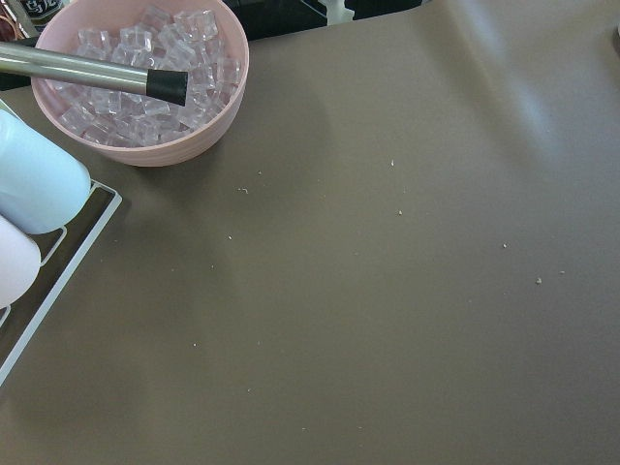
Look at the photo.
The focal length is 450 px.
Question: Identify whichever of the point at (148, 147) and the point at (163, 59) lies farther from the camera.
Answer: point at (163, 59)

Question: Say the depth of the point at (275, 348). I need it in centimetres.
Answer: 42.9

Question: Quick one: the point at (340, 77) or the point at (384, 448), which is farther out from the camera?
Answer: point at (340, 77)

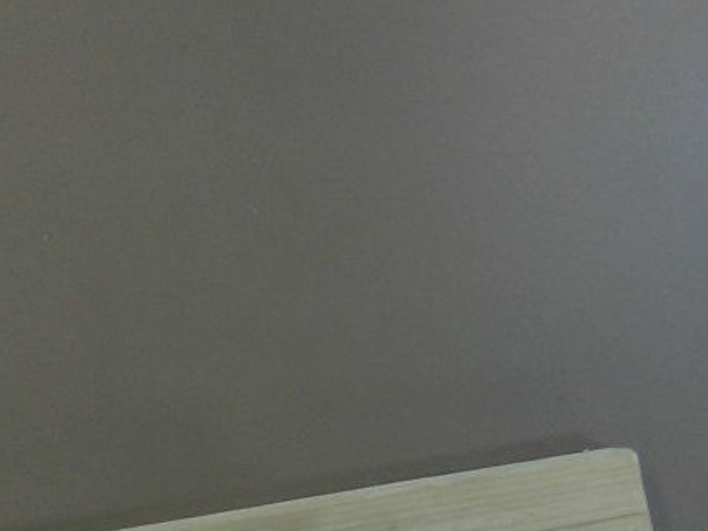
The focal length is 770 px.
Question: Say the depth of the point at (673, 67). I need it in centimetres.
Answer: 29.0

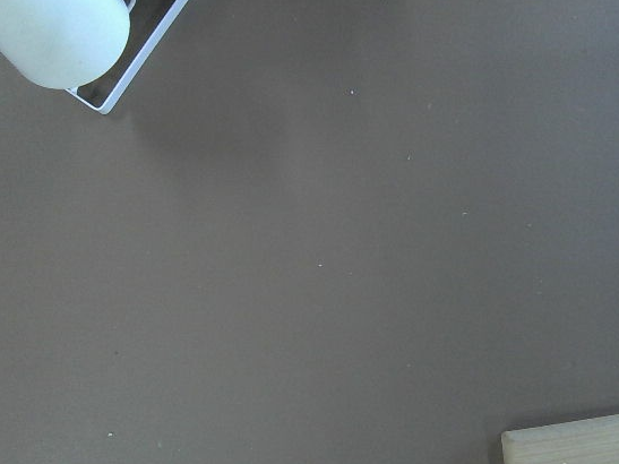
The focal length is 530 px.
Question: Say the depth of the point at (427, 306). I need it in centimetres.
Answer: 40.4

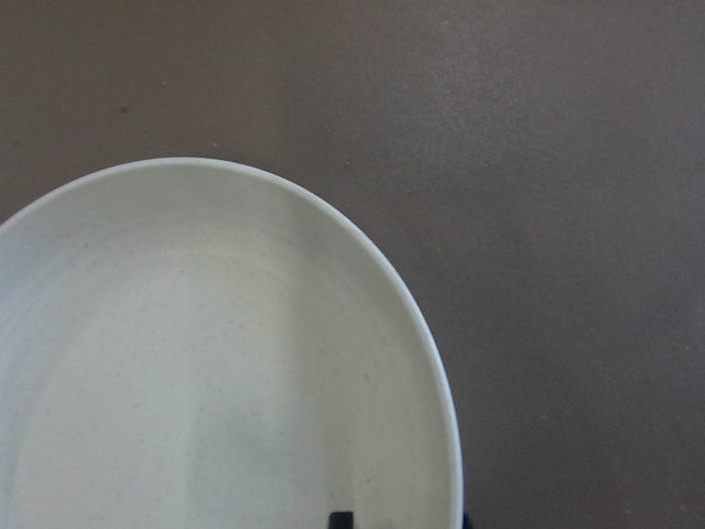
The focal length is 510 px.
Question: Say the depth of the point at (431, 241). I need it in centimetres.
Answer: 17.8

